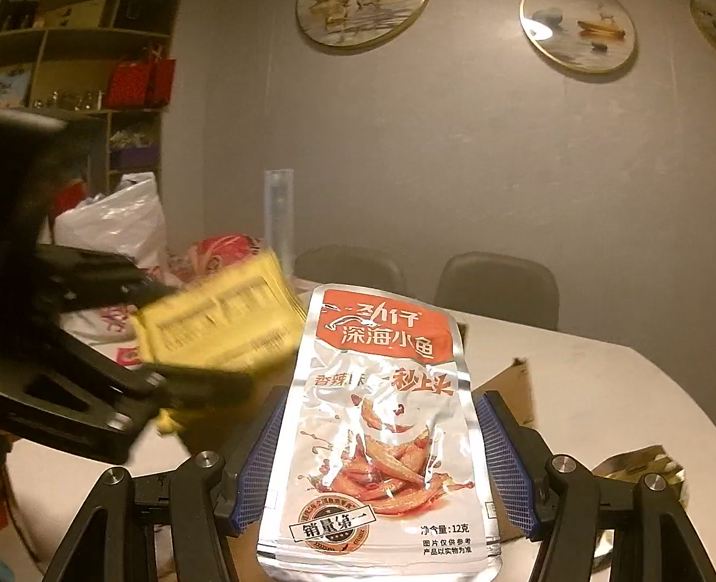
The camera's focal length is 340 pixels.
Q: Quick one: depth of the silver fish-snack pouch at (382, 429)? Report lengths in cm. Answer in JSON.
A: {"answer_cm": 10.6}
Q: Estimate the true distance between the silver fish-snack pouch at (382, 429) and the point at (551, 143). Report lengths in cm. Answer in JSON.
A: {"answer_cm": 110.8}
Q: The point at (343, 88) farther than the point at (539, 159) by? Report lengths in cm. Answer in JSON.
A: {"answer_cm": 23.9}
